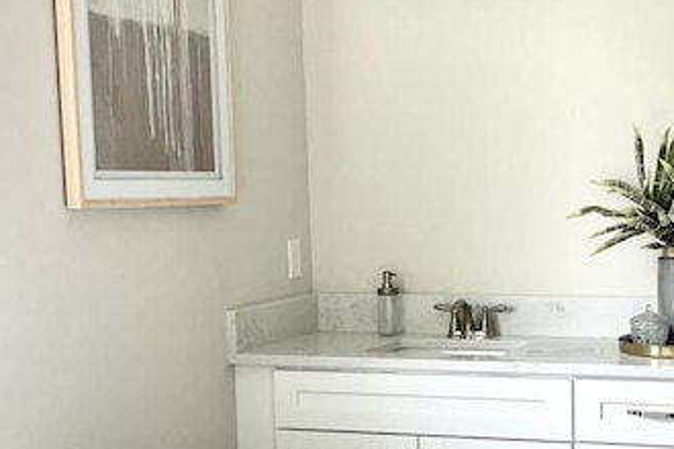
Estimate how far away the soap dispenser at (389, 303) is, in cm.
376.4
